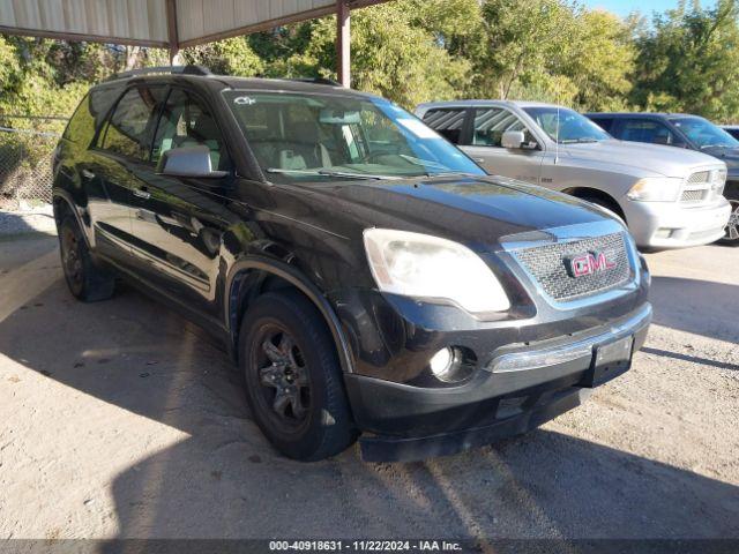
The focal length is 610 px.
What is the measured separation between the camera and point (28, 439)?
3.14 m

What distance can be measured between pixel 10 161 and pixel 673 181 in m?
9.62

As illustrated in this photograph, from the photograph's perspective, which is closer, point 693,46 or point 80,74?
point 80,74

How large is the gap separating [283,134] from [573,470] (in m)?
2.34

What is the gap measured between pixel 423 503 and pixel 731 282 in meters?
5.18

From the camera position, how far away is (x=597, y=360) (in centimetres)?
266

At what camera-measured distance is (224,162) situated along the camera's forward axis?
326 cm

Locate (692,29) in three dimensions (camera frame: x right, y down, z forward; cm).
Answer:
(1708, -1311, 3219)

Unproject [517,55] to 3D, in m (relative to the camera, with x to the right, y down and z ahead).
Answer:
(5.78, -8.61, 23.69)

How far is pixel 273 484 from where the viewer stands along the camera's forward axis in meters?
2.78

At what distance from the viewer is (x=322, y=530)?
8.20 feet

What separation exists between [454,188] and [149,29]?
10.3 meters

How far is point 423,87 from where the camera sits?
1916cm

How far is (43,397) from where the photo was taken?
3.59 meters

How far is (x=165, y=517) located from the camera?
8.36 feet

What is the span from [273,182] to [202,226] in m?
0.52

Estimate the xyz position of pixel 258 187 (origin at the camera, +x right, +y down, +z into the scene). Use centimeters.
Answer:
(-55, -44, 301)

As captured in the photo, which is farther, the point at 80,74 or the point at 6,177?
the point at 80,74

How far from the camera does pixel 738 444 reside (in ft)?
10.5

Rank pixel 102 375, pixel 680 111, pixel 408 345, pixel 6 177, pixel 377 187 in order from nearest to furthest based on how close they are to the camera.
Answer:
pixel 408 345, pixel 377 187, pixel 102 375, pixel 6 177, pixel 680 111

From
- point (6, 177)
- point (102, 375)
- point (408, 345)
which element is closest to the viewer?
point (408, 345)

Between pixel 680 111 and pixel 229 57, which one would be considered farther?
pixel 680 111

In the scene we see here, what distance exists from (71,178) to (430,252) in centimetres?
375
